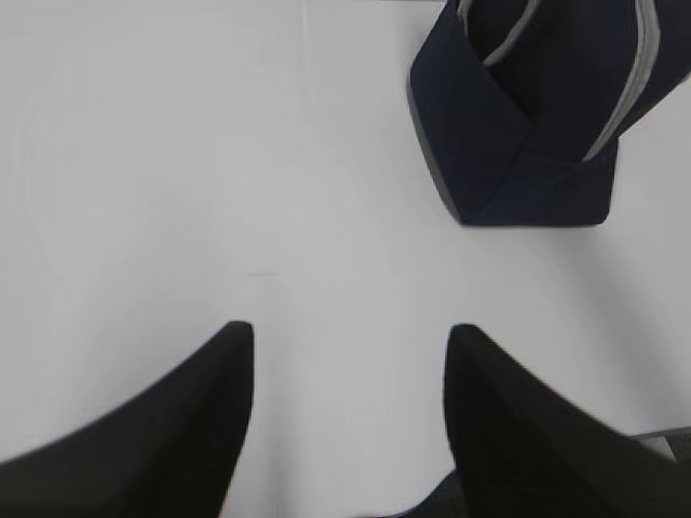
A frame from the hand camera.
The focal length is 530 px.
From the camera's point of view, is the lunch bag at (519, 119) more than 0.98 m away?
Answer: No
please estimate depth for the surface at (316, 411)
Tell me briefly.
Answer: Somewhere near 0.358 m.
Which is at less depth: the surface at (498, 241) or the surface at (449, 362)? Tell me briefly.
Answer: The surface at (449, 362) sits closer.
